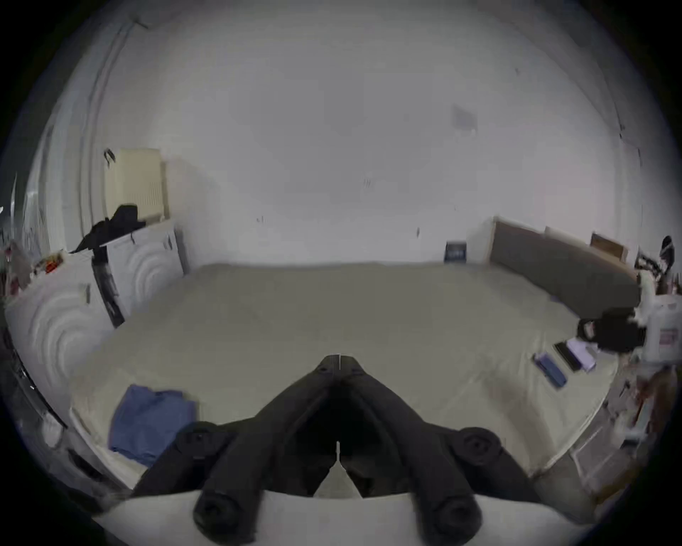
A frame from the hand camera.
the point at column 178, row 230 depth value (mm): 1109
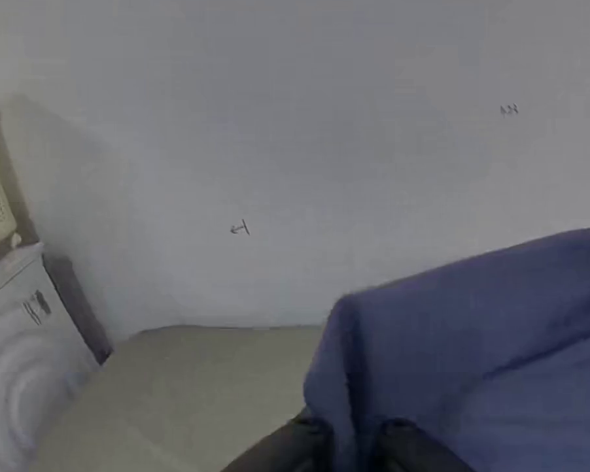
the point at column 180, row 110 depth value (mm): 795
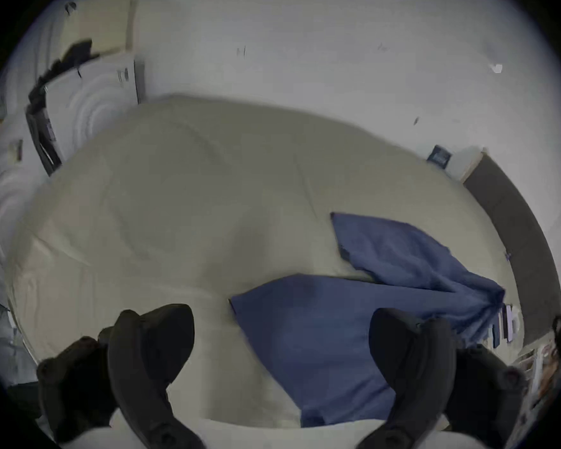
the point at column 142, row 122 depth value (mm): 450
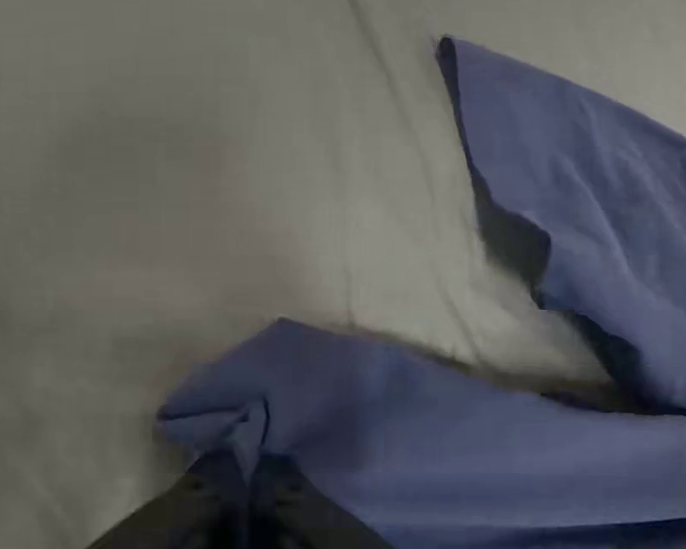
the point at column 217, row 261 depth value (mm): 126
